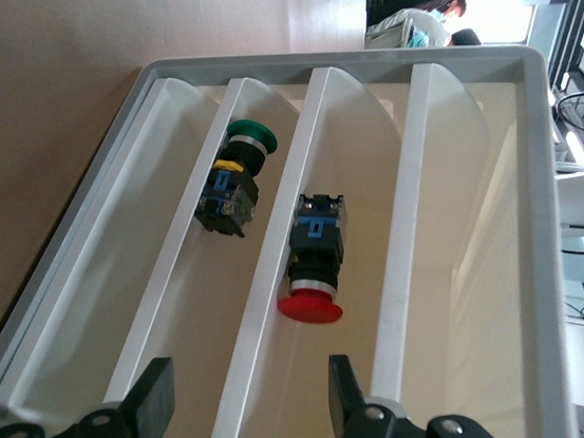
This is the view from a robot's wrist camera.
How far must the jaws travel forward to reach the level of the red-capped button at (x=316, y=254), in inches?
3.6 in
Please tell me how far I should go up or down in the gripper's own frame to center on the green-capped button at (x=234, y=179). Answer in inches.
up by 3.1 in
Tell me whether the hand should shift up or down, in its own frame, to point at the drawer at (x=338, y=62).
up
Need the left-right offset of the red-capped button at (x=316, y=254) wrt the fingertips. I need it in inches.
right by 1.3 in
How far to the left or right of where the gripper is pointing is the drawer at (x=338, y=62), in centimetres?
right by 5.2 cm
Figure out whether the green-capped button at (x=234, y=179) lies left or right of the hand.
left
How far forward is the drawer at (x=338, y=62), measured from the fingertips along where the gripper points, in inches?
5.3 in
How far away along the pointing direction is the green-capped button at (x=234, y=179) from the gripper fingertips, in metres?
0.117 m
